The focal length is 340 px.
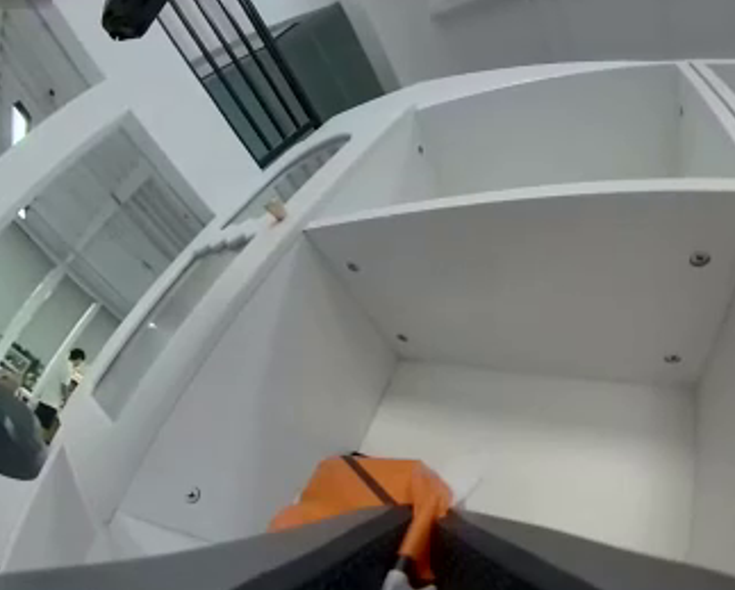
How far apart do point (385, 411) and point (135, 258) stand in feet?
11.210

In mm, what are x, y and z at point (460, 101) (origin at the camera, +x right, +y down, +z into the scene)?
(130, -294, 473)

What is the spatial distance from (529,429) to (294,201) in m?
0.369

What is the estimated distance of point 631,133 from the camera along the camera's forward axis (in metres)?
0.365

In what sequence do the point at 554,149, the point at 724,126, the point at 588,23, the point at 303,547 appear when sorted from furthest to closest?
the point at 588,23, the point at 554,149, the point at 724,126, the point at 303,547

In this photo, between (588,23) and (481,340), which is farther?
(588,23)

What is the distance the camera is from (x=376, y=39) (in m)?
2.557

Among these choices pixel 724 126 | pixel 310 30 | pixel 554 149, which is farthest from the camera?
pixel 310 30

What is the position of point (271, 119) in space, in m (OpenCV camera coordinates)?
(-0.704, -1.247, 2.366)

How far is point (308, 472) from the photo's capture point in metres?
0.358

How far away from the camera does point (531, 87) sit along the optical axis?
40.7 cm

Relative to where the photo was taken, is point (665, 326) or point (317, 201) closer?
point (665, 326)

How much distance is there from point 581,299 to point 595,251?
0.053 meters

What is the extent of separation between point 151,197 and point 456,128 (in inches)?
88.26

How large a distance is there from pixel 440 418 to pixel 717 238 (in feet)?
1.093

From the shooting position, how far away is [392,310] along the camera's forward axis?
0.401m

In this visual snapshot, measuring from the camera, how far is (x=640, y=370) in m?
0.270

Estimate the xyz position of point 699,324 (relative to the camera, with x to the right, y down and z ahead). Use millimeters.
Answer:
(269, 18, 201)

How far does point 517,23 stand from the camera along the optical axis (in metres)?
1.893

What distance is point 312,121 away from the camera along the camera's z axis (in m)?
2.566

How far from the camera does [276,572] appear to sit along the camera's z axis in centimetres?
6.0

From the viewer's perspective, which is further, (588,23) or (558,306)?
(588,23)

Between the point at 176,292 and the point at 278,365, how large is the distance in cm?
20.8
